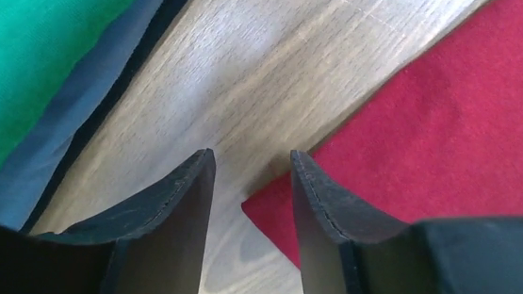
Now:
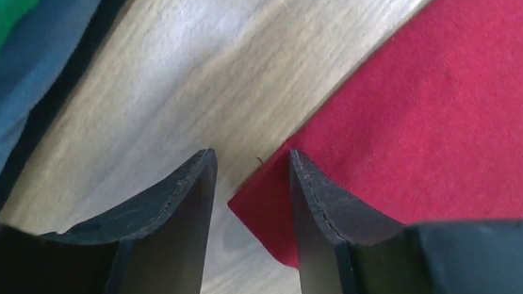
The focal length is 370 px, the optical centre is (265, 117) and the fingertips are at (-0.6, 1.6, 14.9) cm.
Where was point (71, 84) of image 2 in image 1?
[110, 106]
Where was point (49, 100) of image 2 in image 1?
[92, 121]
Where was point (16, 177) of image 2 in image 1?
[57, 185]
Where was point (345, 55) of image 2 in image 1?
[359, 87]
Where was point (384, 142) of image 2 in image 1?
[394, 165]
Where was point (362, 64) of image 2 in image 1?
[375, 92]
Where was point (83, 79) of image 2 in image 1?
[121, 101]
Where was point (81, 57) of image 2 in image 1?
[121, 83]
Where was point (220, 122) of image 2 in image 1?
[242, 143]
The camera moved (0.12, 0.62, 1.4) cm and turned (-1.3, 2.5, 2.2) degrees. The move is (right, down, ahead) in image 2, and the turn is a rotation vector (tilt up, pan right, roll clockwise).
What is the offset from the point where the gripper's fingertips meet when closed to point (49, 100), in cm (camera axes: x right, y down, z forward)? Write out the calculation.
Same point in image 1: (92, 121)
Lens distortion: small
Without the rotation = (92, 121) rotated by (1.3, -2.5, -2.2) degrees = (72, 120)
Disparity in x = 72 - 49 = 23 px
Pixels from centre = 72 - 265 = -193 px
Depth = (focal length * move right - pixels from centre * move ahead) / disparity = (370 * 0.12 - (-193) * 1.4) / 23 = (44.4 - (-270.2)) / 23 = 314.6 / 23 = 13.7 cm
Right of the camera = (x - centre x) * depth / focal length = (49 - 265) * 13.7 / 370 = -8.0 cm
Down from the camera = (y - centre y) * depth / focal length = (100 - 117) * 13.7 / 370 = -0.6 cm
From the fingertips = (right, down, depth) - fingertips = (-8.0, -0.6, 13.7) - (-0.6, 1.6, 14.9) = (-7.4, -2.2, -1.2) cm
Would closing now pinch that exact spot? no
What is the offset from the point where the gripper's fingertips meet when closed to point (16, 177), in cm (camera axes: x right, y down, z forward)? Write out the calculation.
Same point in image 1: (57, 185)
Lens distortion: small
Without the rotation = (57, 185) rotated by (1.3, -2.5, -2.2) degrees = (39, 186)
Disparity in x = 39 - 16 = 23 px
Pixels from centre = 39 - 265 = -226 px
Depth = (focal length * move right - pixels from centre * move ahead) / disparity = (370 * 0.12 - (-226) * 1.4) / 23 = (44.4 - (-316.4)) / 23 = 360.8 / 23 = 15.7 cm
Right of the camera = (x - centre x) * depth / focal length = (16 - 265) * 15.7 / 370 = -10.6 cm
Down from the camera = (y - centre y) * depth / focal length = (177 - 117) * 15.7 / 370 = 2.5 cm
From the fingertips = (right, down, depth) - fingertips = (-10.6, 2.5, 15.7) - (-0.6, 1.6, 14.9) = (-10.0, 0.9, 0.8) cm
Would closing now pinch that exact spot? no
